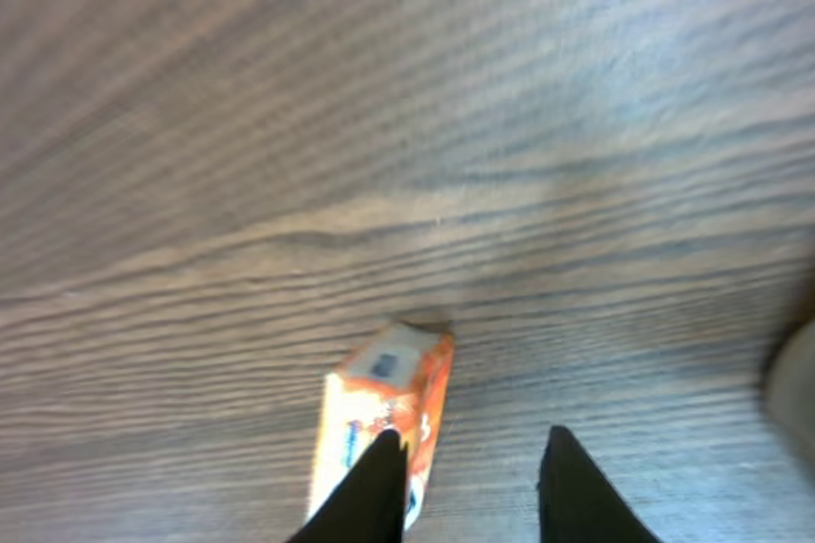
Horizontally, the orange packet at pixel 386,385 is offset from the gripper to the left.
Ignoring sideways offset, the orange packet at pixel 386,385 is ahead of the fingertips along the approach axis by 3.4 centimetres.
